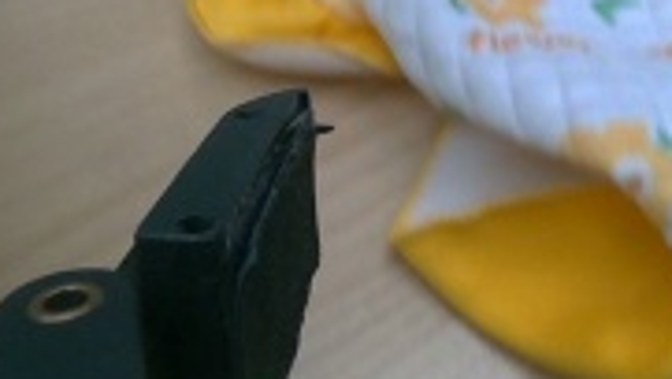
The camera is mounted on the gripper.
Input: How much more distant from the viewpoint is the spot at pixel <395, 57> than the spot at pixel <607, 235>, in centimeters? Round it. Leave out the unit.
Output: 3
Input: Along the viewing direction, how far away is the yellow sleeve at <569, 280>, in centimeters? Round it. Leave out the unit.
Output: 18
Input: How far off is the spot at pixel <666, 269> from whoever took this picture, in centimeters? Round it. Leave out the unit.
Output: 17
Input: Depth reading at the spot at pixel <116, 299>, in centimeters? Round it. Leave out the unit.
Output: 7
